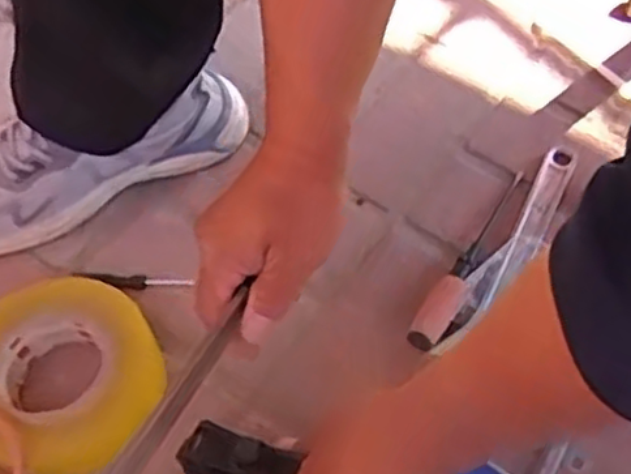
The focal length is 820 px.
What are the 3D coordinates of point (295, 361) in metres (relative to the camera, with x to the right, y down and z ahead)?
(-0.015, 0.100, 0.668)

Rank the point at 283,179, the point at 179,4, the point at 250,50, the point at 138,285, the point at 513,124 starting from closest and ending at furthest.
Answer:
the point at 283,179 → the point at 179,4 → the point at 138,285 → the point at 513,124 → the point at 250,50

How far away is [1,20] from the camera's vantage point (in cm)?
85.6

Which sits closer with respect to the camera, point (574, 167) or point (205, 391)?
point (205, 391)

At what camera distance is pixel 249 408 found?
64.6 centimetres

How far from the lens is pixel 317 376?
0.66 m

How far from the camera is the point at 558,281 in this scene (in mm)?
343

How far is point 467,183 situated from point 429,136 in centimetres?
6.6

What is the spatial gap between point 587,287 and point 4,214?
513 millimetres

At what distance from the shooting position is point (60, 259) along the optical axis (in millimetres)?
720

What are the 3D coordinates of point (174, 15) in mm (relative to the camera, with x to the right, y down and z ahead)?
(-103, -165, 639)

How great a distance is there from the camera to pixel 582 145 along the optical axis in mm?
760

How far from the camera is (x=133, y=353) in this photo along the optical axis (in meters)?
0.65

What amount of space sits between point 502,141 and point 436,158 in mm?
67

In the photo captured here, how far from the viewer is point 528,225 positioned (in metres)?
0.71

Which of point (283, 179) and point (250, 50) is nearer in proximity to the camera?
point (283, 179)

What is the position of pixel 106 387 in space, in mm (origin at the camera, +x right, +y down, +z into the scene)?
(-153, 112, 630)

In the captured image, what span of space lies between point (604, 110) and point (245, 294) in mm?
460

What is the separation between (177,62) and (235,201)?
0.21 m

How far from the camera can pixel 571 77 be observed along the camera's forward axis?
0.81m

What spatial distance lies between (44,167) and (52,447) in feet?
0.73

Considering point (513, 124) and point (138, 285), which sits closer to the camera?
point (138, 285)

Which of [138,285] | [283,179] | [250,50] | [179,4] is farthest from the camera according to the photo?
[250,50]
